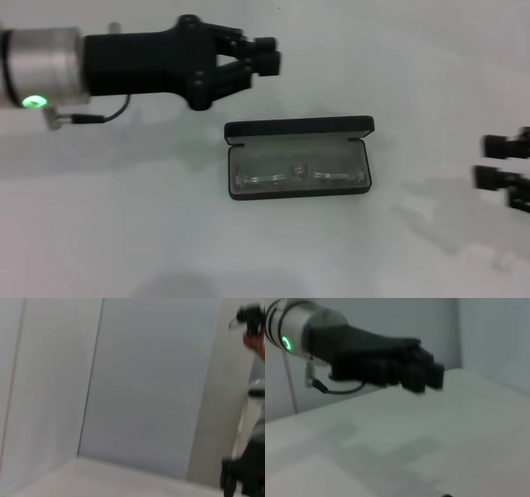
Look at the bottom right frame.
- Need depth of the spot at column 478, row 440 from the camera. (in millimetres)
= 673
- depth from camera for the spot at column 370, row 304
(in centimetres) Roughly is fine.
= 92
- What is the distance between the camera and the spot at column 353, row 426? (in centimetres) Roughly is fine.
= 76
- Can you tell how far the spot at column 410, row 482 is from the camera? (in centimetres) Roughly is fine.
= 59
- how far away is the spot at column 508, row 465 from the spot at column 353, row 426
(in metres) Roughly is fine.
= 0.27
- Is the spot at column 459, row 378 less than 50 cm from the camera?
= No
